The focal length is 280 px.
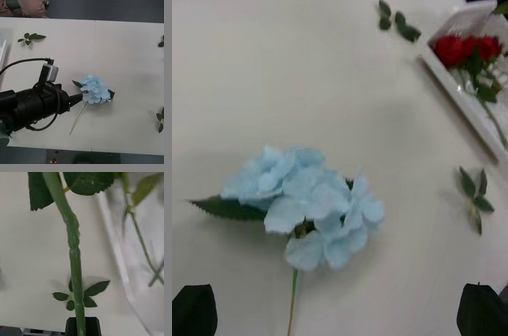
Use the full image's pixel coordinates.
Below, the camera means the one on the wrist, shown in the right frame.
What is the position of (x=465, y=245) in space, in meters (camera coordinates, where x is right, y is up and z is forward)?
(0.213, -0.131, 0.469)

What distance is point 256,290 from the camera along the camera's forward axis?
294mm

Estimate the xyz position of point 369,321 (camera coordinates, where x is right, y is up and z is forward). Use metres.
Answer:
(0.036, -0.187, 0.340)

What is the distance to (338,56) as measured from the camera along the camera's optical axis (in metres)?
0.50

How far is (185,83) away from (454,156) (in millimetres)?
484

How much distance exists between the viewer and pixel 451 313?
0.40 meters

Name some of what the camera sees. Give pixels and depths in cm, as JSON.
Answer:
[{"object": "bloom", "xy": [305, 202], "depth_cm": 23.9}]

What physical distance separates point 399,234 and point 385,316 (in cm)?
11.0

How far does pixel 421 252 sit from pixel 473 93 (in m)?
0.45

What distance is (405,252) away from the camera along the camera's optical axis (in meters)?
0.40

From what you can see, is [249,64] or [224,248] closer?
[224,248]

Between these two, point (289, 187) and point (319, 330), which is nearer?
point (289, 187)

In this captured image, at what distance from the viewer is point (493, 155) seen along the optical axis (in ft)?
2.04

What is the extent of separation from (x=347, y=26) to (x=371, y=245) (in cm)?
43.0

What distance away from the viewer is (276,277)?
308 millimetres

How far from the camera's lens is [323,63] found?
47.3cm

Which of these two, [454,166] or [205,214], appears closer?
[205,214]

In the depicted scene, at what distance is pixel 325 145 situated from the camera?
16.06 inches
